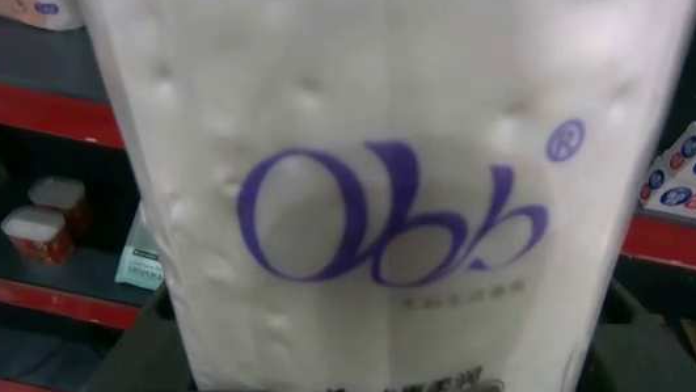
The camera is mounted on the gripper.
> How far off is the point at (26,338) from the point at (72,268) (inches)? Just the number.
18.5
> how much further back is the point at (26,338) compared to the point at (72,268)
(in inches) Just the number.
11.0
> What's the z-distance of the point at (654,291) from the camera (inches)? Just the number.
34.7
> Checking: how far is the point at (112,207) from my camera right now (inches)? Just the number.
33.4
> how far away is the point at (38,268) from the camera in this shot
(in inches) Just the number.
29.7
> Can you tell how far the point at (92,266) is from the camera (inches)? Just the number.
30.2
> I'd like the distance from the camera to the point at (26,257). (in inches) Just the number.
30.1
